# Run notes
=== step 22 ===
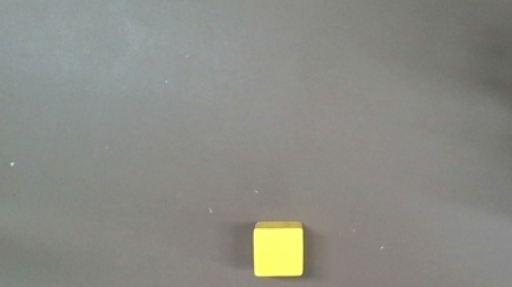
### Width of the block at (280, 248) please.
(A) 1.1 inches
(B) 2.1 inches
B

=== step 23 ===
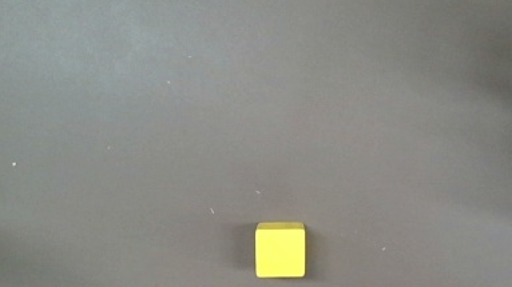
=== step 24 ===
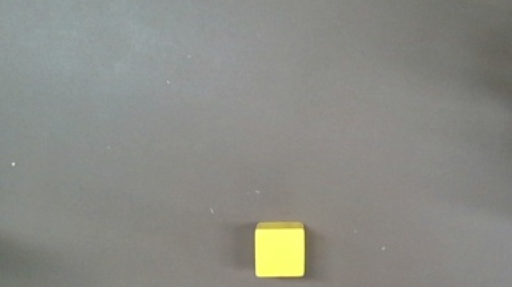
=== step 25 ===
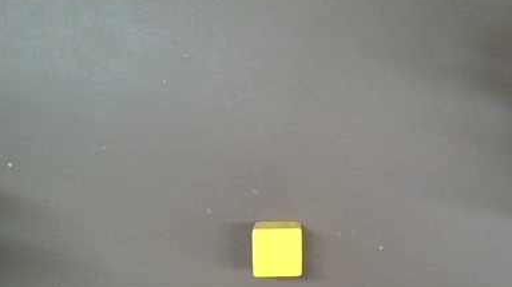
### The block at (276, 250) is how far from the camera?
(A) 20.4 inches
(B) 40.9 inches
A

